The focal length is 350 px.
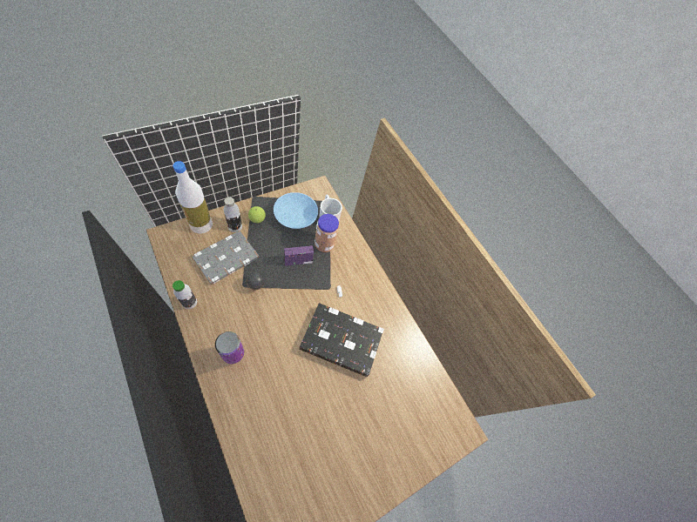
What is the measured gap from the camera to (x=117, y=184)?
2.197 m

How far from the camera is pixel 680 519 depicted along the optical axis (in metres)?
1.788

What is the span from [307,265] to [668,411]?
235.8 centimetres

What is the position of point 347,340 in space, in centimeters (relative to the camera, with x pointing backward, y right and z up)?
(-110.0, -0.4, -25.1)

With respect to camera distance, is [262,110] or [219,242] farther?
[262,110]

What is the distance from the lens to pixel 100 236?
105.0 centimetres

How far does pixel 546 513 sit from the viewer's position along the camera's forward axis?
5.598ft

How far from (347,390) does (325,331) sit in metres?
0.190

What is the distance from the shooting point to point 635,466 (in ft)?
6.160

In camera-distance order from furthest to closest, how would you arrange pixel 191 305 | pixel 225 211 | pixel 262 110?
1. pixel 262 110
2. pixel 225 211
3. pixel 191 305

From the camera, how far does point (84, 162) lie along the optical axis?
223.4 cm

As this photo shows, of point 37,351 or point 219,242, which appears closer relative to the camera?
point 219,242

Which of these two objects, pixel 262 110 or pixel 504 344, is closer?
pixel 504 344

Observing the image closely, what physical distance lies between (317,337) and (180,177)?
62.3cm

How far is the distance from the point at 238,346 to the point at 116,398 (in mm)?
1135

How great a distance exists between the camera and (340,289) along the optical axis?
1.202m

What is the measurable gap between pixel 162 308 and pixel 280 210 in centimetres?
74.3

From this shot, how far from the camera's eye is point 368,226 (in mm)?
1776

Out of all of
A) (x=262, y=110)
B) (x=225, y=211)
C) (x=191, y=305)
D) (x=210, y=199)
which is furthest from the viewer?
(x=210, y=199)

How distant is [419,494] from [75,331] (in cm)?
187.7

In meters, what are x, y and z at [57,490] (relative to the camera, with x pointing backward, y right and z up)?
(-1.464, -1.217, -0.962)

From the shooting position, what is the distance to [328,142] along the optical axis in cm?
265.5

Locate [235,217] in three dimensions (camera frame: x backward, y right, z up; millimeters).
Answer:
(-1186, -383, 146)
